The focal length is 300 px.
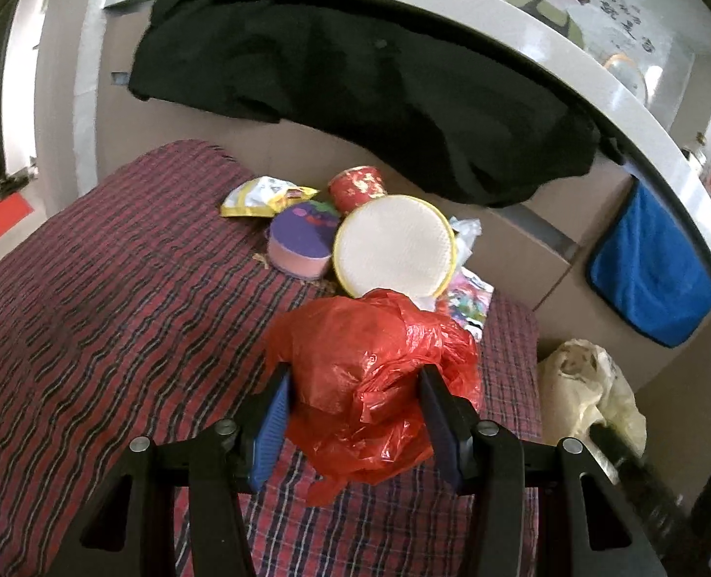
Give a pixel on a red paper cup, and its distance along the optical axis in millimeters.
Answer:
[357, 188], 307 millimeters

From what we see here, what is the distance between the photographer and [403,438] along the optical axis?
10.2 centimetres

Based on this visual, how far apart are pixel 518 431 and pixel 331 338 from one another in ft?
0.78

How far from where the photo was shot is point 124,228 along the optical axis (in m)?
0.24

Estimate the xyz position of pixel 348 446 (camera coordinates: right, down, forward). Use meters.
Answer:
(-0.002, 0.056, 0.095)

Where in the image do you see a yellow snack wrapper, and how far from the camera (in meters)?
[262,195], 0.294 meters

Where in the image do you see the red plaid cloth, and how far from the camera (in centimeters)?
(110, 327), 17.2 centimeters

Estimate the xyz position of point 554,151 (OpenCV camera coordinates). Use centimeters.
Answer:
(20.3, -14.0, 23.4)

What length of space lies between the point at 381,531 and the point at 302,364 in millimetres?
137

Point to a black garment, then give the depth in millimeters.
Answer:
(355, 102), 279 millimeters

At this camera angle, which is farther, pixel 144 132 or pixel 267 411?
pixel 144 132

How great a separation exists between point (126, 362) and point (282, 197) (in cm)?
22.7

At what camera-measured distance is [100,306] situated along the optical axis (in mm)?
179

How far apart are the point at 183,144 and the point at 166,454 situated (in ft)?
1.42

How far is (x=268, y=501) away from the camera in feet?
0.45

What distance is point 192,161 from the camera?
0.34 meters

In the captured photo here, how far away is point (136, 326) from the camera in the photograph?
18.2 centimetres

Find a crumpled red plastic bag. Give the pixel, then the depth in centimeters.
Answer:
(369, 376), 9.6 centimeters

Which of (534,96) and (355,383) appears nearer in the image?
(355,383)

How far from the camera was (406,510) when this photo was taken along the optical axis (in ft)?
0.52

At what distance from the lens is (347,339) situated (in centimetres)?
10.6
